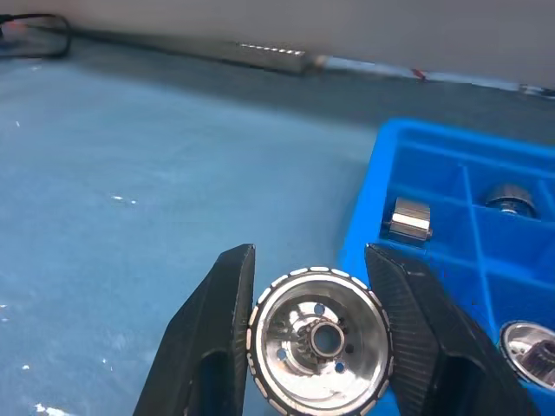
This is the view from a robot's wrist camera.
I want to know how far the metal roller at pixel 318,338 is from the point at 97,133. (Unit: centimeters) No need to be exact. Say it as you would aloud.
Thirty-two centimetres.

I want to know how far the metal roller at pixel 318,338 is from the camera. (Unit: centimeters) No need to be exact. Say it as you would aloud.
Nine centimetres.

I'd like the distance from the camera to the point at 222,184. (Unit: centimeters) No need to be exact. Say it as you would aloud.
Twenty-six centimetres.

how far away is the point at 131,118 from the camera in this shot
(Unit: centimeters) No need to be exact. Say it as you would aloud.
Thirty-five centimetres.

What's the distance to the point at 97,133 from the camera position (centimeters)? No need to be exact. Say it as you would aloud.
Thirty-two centimetres.

Which is more close to camera, the point at 493,172 or the point at 406,87?
The point at 493,172.

